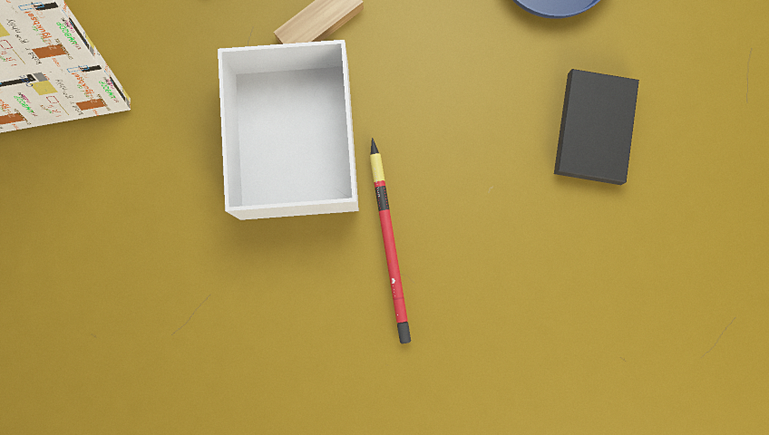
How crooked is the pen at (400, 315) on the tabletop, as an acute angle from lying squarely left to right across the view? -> 81°.
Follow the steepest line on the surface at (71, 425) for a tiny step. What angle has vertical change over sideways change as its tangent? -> 0°.
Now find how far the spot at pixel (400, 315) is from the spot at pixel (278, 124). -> 16.1 centimetres.
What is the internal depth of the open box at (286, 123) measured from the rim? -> 4.3 centimetres.
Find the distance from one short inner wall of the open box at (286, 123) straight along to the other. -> 10.4 centimetres.
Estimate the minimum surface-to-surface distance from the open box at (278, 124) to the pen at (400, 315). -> 1.1 centimetres.
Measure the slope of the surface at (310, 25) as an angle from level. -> 0°.
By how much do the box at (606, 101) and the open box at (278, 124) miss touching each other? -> 14.1 centimetres.
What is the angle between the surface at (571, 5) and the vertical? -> 90°.
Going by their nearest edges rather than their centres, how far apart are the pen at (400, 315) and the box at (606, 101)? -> 12.0 centimetres.
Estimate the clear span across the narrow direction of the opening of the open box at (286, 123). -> 7.9 centimetres.
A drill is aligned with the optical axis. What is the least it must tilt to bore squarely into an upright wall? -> 83°.
